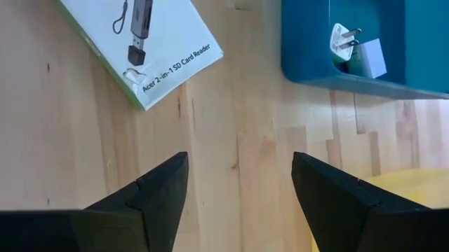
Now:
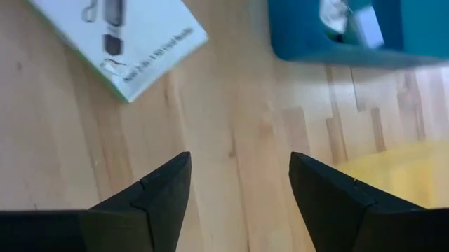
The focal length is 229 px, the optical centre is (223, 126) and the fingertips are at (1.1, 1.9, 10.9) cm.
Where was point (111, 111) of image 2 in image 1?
[128, 117]
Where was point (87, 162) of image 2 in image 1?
[100, 162]
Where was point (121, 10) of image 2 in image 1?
[146, 25]
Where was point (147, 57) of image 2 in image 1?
[166, 69]
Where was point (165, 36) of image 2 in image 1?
[185, 52]
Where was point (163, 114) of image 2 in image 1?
[175, 123]
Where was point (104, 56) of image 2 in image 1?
[128, 65]
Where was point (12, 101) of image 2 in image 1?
[38, 100]
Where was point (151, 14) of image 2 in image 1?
[174, 30]
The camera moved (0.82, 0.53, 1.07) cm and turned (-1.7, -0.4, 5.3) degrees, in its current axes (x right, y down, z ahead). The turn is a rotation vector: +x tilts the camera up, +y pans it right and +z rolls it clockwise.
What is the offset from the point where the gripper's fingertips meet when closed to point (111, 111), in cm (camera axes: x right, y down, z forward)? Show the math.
Same point in image 1: (128, 117)
Lens distortion: small
Without the rotation = (128, 117) rotated by (1.7, 0.4, -5.3) degrees = (129, 119)
Disparity in x = 129 - 111 = 18 px
Pixels from centre = 129 - 223 = -94 px
Depth = (focal length · move right - pixels from centre · move ahead) / disparity = (229 · 0.82 - (-94) · 1.07) / 18 = (187.78 - (-100.58)) / 18 = 288.36 / 18 = 16.0 cm
Right of the camera = (x - centre x) · depth / focal length = (111 - 223) · 16.0 / 229 = -7.8 cm
Down from the camera = (y - centre y) · depth / focal length = (111 - 126) · 16.0 / 229 = -1.0 cm
From the fingertips = (right, down, depth) - fingertips = (-7.8, -1.0, 16.0) - (1.1, 1.9, 10.9) = (-8.9, -2.9, 5.1) cm
Is that point where the fingertips would close? no
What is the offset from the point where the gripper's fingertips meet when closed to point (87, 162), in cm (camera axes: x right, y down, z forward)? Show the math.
Same point in image 1: (100, 162)
Lens distortion: small
Without the rotation = (100, 162) rotated by (1.7, 0.4, -5.3) degrees = (106, 166)
Disparity in x = 106 - 87 = 19 px
Pixels from centre = 106 - 223 = -117 px
Depth = (focal length · move right - pixels from centre · move ahead) / disparity = (229 · 0.82 - (-117) · 1.07) / 19 = (187.78 - (-125.19)) / 19 = 312.97 / 19 = 16.5 cm
Right of the camera = (x - centre x) · depth / focal length = (87 - 223) · 16.5 / 229 = -9.8 cm
Down from the camera = (y - centre y) · depth / focal length = (162 - 126) · 16.5 / 229 = 2.6 cm
From the fingertips = (right, down, depth) - fingertips = (-9.8, 2.6, 16.5) - (1.1, 1.9, 10.9) = (-10.9, 0.7, 5.6) cm
Is that point where the fingertips would close? no
